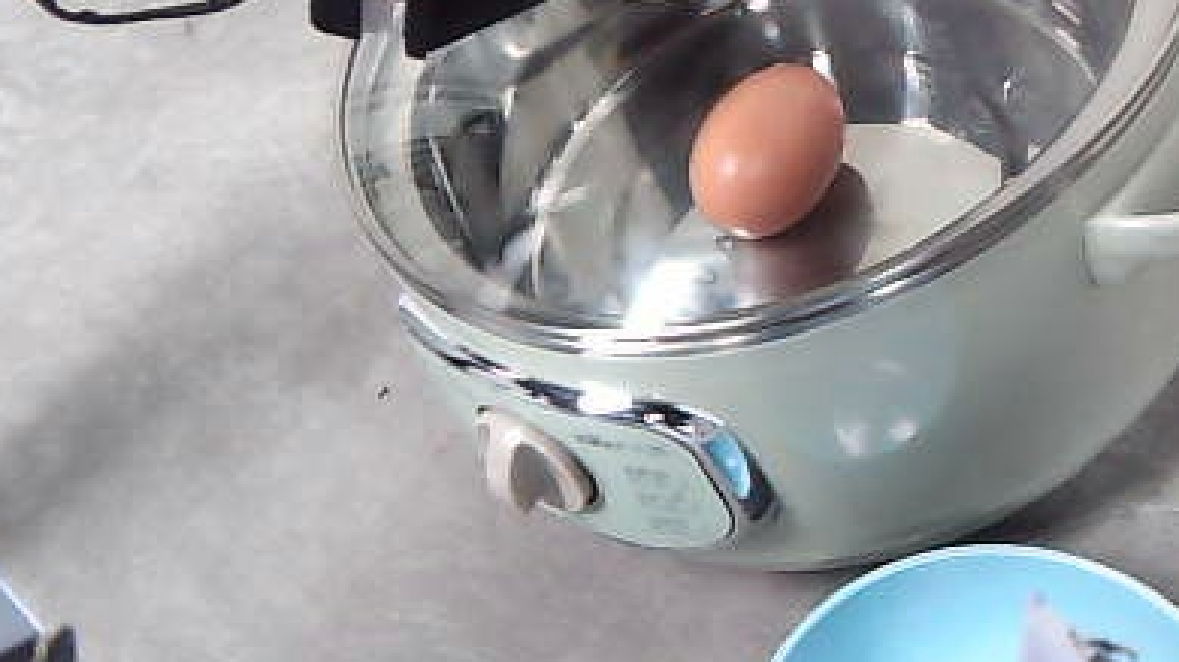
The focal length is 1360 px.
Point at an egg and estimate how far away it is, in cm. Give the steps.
Pixel: (772, 146)
Edges: (729, 230), (810, 68)
Apparent span = √((810 - 729)² + (230 - 68)²) = 181 px
True span ≈ 5.4 cm
Depth = focal length · true span / apparent span = 1360 · 5.4 / 181 = 40.6 cm
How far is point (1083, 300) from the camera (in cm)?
32.7
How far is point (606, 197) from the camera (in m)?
0.478
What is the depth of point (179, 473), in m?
0.546
